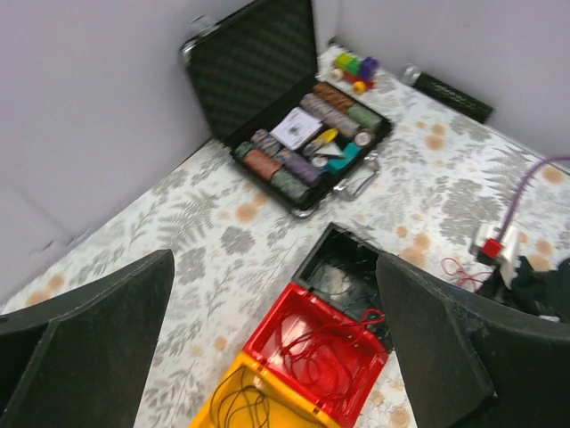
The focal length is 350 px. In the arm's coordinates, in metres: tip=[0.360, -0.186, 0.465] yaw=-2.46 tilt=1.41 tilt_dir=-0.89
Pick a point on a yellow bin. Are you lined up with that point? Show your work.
Yellow bin: at (250, 397)
Going straight down, the gripper lands at: (278, 369)
Error right in the image: about -0.041 m
Error up in the image: about -0.030 m
Image right, in the arm's axes = (cos(yaw), sin(yaw)) = (cos(-2.46), sin(-2.46)) = (-0.777, -0.630)
Image up, in the arm's axes = (-sin(yaw), cos(yaw)) = (0.630, -0.777)
Move = error right * image right + error up * image up = -0.041 * (-0.777, -0.630) + (-0.030) * (0.630, -0.777) = (0.013, 0.049) m
Goal = tip + move = (0.360, -0.186) + (0.013, 0.049) = (0.373, -0.137) m
Length of the move = sqrt(0.013^2 + 0.049^2) = 0.051 m
Lined up (within 0.02 m)? 0.051 >= 0.02, so no
